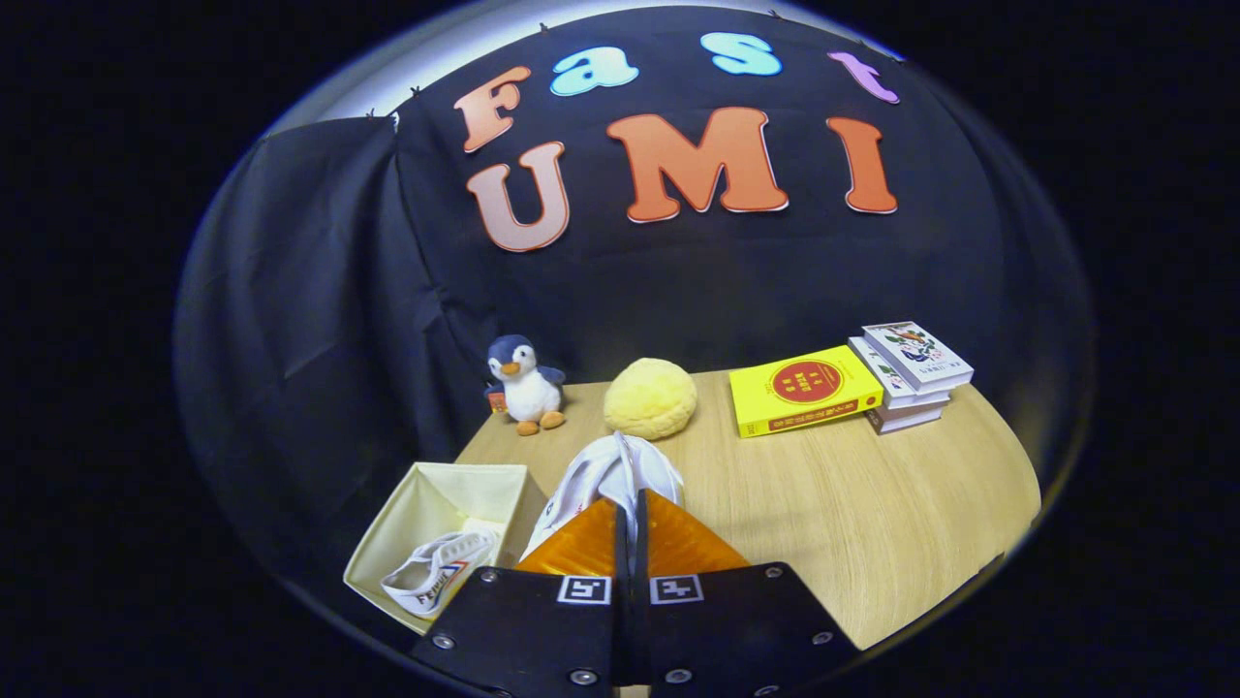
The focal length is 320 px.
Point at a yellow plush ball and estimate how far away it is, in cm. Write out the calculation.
Location: (651, 397)
Edges: (608, 387), (695, 411)
Size in pixels = sqrt((695 - 608)**2 + (411 - 387)**2) = 90 px
True size ~ 15.0 cm
Distance from the camera = focal length * true size / size in pixels = 320 * 15.0 / 90 = 53.3 cm
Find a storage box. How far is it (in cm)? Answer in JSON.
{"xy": [427, 505], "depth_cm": 32.3}
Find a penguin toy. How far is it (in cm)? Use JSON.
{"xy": [524, 383], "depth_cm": 59.5}
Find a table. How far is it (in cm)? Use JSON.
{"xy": [872, 505], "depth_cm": 28.6}
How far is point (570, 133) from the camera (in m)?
0.529
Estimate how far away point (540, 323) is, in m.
0.846
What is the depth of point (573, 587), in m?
0.062
